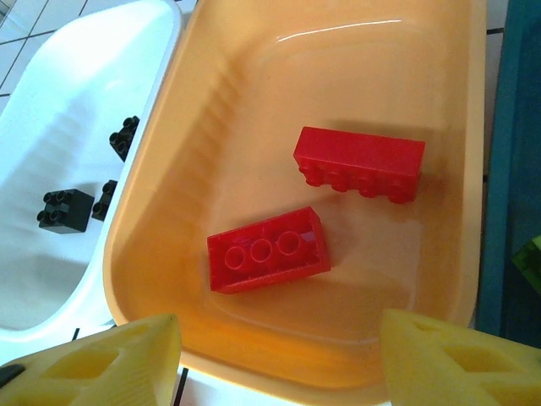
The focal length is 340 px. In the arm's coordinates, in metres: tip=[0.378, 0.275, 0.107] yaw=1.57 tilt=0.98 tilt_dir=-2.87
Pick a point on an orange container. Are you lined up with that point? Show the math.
Orange container: pixel (393, 68)
Going straight down, the gripper lands at: (342, 347)
Gap right in the picture ≈ 0.052 m
Gap up in the picture ≈ 0.164 m
Picture right, in the arm's axes = (cos(yaw), sin(yaw)) = (cos(1.57), sin(1.57)) = (0.001, 1.000)
Picture up, in the arm's axes = (-sin(yaw), cos(yaw)) = (-1.000, 0.001)
Move = gap right × picture right + gap up × picture up = 0.052 × (0.001, 1.000) + 0.164 × (-1.000, 0.001) = (-0.164, 0.052) m
Goal = tip + move = (0.378, 0.275) + (-0.164, 0.052) = (0.214, 0.327) m
Length of the move = √((-0.164)² + 0.052²) = 0.172 m
Lined up (within 0.02 m)? 0.172 ≥ 0.02, so no
